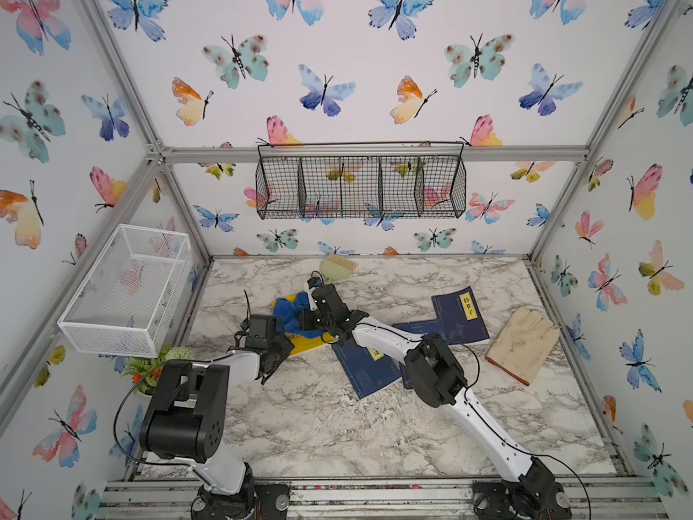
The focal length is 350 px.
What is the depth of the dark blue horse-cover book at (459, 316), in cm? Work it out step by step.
Endpoints: (439, 323), (479, 310)
Actual span ≈ 12.6 cm
Span in pixels = sqrt((479 - 439)^2 + (323 - 310)^2) = 42 px
Depth = focal length * actual span / span in pixels = 350 * 12.6 / 42 = 105.0 cm
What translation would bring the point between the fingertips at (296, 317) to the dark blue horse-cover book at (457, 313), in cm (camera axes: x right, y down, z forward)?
49.7, -1.1, 2.3
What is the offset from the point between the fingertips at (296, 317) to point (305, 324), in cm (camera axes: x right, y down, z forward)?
4.1, 1.1, -9.7
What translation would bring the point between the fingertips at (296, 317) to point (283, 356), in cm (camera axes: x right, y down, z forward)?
-0.7, 8.7, -16.3
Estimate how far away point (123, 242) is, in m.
0.78
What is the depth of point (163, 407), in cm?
47.5
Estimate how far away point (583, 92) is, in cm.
84.8
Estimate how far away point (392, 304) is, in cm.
110.2
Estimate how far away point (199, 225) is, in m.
1.17
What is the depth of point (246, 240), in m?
1.23
